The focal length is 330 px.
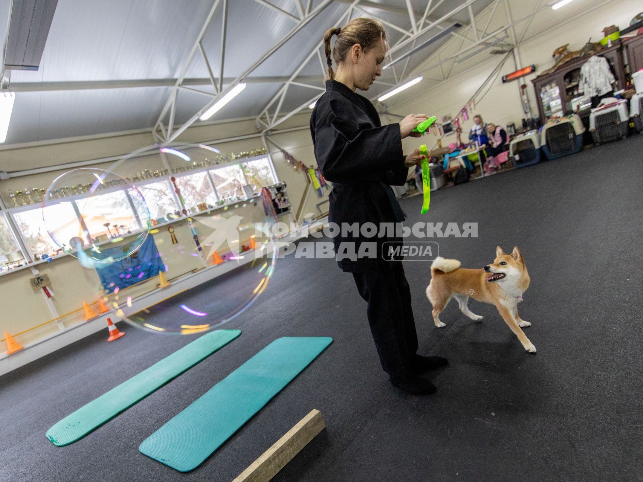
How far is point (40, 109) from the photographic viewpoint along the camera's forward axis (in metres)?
5.94

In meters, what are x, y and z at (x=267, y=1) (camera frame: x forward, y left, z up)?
(5.83, 0.93, 4.16)

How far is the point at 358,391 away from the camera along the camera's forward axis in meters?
2.02

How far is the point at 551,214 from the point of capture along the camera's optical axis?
4.09 m

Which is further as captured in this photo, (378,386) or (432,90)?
(432,90)

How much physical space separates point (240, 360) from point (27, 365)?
5177 mm

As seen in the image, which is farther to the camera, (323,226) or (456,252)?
(456,252)

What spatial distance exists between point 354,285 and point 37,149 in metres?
7.08

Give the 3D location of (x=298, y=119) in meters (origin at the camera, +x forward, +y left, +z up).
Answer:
(11.72, 0.80, 4.27)

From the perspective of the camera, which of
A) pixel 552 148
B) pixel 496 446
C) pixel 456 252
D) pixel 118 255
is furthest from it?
pixel 552 148

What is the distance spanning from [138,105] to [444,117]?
10116 mm

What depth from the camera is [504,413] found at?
1480 mm

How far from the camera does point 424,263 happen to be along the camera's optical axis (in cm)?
423

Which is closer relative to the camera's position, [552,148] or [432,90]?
[552,148]

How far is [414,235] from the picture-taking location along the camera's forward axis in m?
6.08

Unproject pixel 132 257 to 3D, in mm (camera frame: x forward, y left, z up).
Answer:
(3689, 2037, -173)

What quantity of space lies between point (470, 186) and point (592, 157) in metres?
2.83

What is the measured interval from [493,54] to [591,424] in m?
12.4

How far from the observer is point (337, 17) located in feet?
24.5

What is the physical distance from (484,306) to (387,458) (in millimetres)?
1539

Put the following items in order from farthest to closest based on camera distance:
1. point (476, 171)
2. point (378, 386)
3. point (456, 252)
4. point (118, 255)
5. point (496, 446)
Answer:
point (476, 171), point (456, 252), point (118, 255), point (378, 386), point (496, 446)

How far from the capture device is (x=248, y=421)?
2.10 metres

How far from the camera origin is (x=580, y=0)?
28.5 ft
